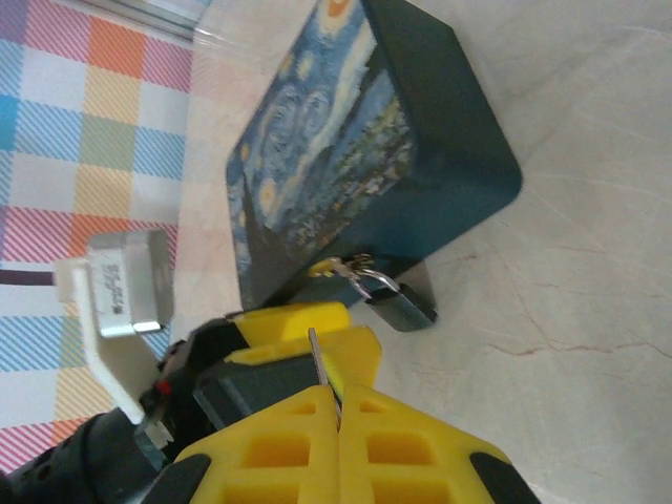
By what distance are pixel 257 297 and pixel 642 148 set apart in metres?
0.201

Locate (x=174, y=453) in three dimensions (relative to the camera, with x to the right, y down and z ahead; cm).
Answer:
(-5.9, 7.5, 15.4)

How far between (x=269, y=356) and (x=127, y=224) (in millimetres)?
684

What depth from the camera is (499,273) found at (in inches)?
7.93

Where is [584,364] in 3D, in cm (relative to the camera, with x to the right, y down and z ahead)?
(10.3, 4.5, 16.6)

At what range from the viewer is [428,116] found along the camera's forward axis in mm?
162

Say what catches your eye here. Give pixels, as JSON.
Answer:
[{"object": "key", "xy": [317, 362]}]

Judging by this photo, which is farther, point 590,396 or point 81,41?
point 81,41

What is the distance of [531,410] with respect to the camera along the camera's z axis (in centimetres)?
18.3

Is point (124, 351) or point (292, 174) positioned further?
point (292, 174)

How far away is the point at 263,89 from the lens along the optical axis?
46.4 centimetres

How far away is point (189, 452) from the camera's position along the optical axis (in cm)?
6.5

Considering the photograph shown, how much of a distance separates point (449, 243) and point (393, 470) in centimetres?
18.3

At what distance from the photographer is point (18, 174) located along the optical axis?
0.654m

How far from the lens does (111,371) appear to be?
162 mm

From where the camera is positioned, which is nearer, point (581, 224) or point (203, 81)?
point (581, 224)

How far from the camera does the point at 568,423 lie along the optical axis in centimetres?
16.9

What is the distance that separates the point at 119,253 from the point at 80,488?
0.317ft
